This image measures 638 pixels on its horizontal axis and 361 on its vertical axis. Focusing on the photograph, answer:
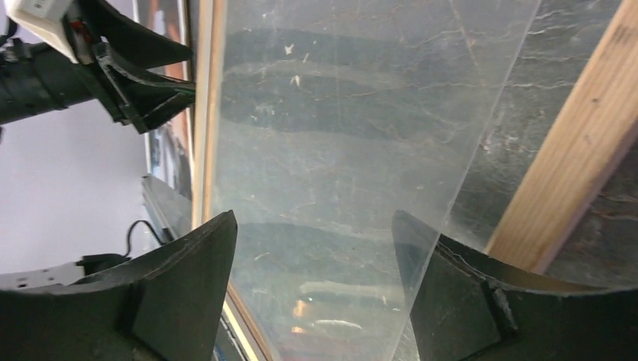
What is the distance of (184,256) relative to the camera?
93 mm

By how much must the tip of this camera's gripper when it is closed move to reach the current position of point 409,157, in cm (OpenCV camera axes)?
(4.9, -2.9, 1.7)

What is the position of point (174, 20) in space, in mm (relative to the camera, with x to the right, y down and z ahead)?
(-188, -213, 426)

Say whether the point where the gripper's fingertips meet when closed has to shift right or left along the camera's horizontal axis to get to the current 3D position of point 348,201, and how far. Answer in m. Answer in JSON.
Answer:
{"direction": "right", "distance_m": 0.022}

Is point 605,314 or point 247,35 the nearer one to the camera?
point 605,314

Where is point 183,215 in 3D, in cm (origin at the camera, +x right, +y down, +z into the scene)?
(-21.7, 5.5, 52.6)

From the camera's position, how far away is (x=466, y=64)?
13.8 cm

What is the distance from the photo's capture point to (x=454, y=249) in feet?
0.317

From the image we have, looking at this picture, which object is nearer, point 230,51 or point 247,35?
point 247,35

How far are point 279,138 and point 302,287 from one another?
0.123 meters

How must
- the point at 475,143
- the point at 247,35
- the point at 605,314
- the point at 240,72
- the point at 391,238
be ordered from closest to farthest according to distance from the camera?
the point at 605,314 → the point at 475,143 → the point at 391,238 → the point at 247,35 → the point at 240,72

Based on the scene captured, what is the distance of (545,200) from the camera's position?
0.375 feet

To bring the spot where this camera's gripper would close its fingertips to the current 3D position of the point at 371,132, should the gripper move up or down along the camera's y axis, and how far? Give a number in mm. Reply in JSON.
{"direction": "up", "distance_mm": 45}

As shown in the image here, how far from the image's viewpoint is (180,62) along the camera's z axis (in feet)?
1.308

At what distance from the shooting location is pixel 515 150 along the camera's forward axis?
0.415ft

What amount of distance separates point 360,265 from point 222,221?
109 mm

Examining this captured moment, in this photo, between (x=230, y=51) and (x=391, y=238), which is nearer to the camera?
(x=391, y=238)

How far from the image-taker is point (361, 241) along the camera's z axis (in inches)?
7.98

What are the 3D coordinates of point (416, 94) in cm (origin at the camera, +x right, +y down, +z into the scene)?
(4.8, -4.3, 15.8)

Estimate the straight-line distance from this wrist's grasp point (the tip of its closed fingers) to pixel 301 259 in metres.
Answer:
0.120

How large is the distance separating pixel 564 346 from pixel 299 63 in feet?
0.708

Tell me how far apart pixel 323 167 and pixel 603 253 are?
152mm

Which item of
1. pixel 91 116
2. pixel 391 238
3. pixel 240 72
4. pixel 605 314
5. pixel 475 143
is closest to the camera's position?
pixel 605 314

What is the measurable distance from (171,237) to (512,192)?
607mm

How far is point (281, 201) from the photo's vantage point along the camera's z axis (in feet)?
0.896

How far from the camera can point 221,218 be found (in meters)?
0.132

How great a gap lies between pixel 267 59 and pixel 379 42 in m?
0.120
